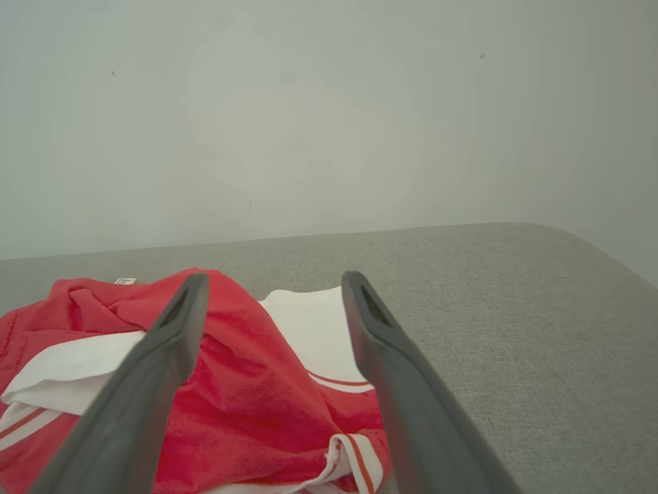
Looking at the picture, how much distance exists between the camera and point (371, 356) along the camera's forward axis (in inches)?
3.23

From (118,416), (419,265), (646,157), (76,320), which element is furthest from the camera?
(646,157)

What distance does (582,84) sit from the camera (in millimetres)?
531

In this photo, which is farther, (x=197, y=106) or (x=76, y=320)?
(x=197, y=106)

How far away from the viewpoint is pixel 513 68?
0.518 meters

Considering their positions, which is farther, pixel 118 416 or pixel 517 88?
pixel 517 88

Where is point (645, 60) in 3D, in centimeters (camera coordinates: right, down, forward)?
(45.5, -26.9, 51.8)

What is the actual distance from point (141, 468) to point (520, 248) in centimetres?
43.9

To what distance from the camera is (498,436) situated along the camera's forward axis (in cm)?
21.2

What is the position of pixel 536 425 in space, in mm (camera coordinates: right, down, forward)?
(125, 108, 218)

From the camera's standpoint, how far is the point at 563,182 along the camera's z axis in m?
0.598

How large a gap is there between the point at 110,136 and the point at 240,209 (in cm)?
25.7

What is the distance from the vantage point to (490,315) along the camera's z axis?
304 millimetres

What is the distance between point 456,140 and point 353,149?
0.532 feet

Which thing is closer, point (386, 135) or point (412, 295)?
point (412, 295)

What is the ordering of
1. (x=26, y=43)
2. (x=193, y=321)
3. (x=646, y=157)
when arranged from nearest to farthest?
(x=193, y=321) < (x=26, y=43) < (x=646, y=157)

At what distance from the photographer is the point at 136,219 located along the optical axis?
606mm

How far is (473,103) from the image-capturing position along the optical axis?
21.21 inches

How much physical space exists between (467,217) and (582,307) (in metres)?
0.323

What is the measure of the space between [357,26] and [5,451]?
586mm

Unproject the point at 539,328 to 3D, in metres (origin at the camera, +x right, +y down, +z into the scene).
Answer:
(0.168, 0.065, 0.292)

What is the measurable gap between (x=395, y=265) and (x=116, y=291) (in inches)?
10.82

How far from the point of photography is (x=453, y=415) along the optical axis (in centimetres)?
6.5
